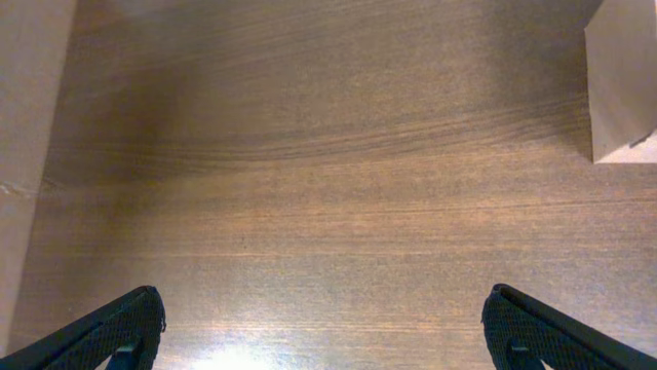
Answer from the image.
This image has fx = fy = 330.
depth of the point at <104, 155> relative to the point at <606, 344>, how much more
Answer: about 40.8 cm
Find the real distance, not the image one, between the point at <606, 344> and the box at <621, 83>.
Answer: about 26.6 cm
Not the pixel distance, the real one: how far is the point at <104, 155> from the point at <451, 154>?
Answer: about 46.1 cm
